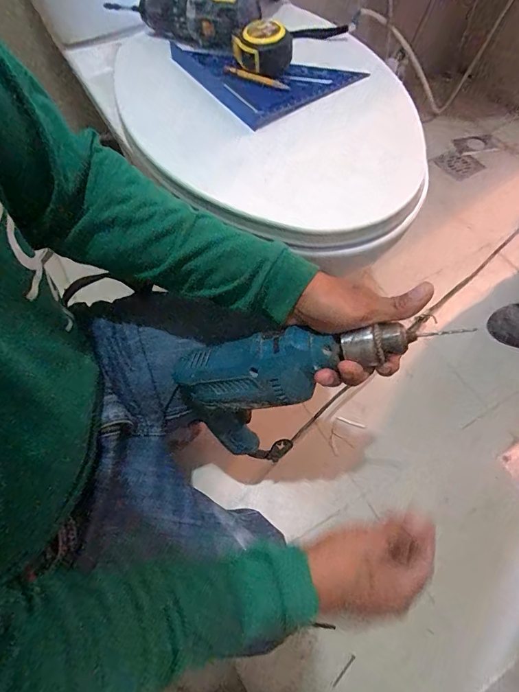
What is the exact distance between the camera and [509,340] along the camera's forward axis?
0.78 metres

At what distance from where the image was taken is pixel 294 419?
0.71 meters

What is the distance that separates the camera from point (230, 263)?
1.142ft

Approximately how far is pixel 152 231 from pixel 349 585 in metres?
0.35

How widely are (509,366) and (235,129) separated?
66.7 cm

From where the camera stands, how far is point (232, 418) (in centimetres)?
48.3

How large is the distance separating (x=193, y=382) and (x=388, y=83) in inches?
16.81

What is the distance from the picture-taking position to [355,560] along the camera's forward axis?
0.33 m

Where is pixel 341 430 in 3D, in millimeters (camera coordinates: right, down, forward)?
(149, 154, 705)

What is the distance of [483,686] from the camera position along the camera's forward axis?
533mm

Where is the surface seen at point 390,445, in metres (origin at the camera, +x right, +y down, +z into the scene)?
(0.234, 0.177, 0.692)

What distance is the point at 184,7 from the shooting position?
48.1 cm

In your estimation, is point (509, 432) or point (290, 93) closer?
point (290, 93)

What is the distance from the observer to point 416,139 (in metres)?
0.44

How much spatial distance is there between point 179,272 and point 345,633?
1.871 ft

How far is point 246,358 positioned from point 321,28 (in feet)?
1.52

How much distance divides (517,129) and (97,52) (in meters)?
1.01

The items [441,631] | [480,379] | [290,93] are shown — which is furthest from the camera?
[480,379]

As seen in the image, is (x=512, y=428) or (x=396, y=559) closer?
(x=396, y=559)

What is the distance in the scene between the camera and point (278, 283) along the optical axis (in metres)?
0.34

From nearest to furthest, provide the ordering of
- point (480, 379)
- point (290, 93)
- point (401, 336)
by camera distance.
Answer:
point (401, 336) < point (290, 93) < point (480, 379)

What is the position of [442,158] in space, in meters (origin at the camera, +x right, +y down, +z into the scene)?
(0.493, -0.506, 1.044)

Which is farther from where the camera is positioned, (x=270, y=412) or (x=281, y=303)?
(x=270, y=412)
